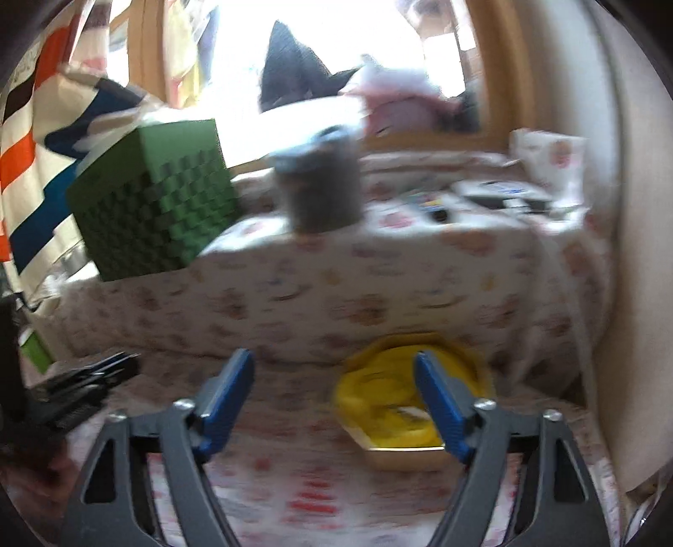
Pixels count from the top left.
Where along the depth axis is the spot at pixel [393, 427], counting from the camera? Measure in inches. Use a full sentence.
Along the camera's viewing axis, the spot at pixel [393, 427] is 6.5 in out.
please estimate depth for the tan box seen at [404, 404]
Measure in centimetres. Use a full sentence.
The camera sees the tan box seen at [404, 404] at a depth of 18.9 cm.
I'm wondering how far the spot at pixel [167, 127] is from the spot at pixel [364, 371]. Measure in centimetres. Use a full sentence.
The actual distance between the spot at pixel [364, 371] and the spot at pixel [167, 127] is close to 27.2 cm.
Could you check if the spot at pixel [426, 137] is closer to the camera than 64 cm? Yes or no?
yes
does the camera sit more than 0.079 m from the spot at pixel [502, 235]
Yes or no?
yes
